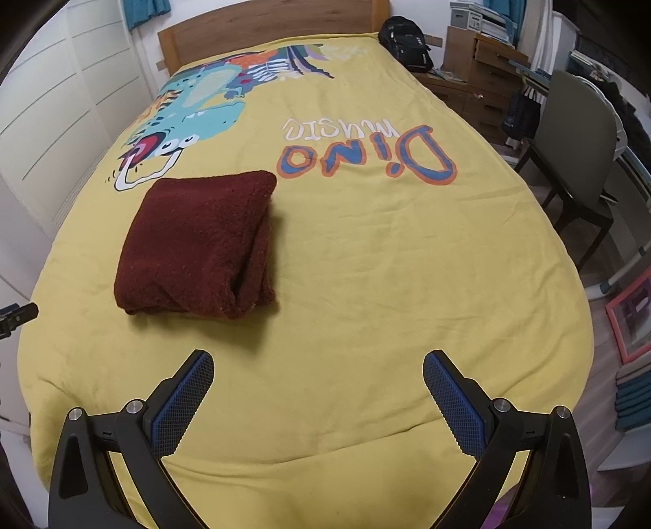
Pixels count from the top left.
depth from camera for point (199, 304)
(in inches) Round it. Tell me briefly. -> From the lens, point (199, 304) is about 10 in away.
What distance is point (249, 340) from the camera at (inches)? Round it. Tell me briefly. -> From the lens, point (249, 340) is about 12 in away.
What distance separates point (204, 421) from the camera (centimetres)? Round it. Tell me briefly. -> From the lens, point (204, 421) is about 25 cm away.
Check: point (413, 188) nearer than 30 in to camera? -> yes
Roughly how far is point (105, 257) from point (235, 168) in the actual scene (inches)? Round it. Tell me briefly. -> A straight line from point (105, 257) to point (235, 168) would be 13 in long.
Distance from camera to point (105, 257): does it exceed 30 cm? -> yes
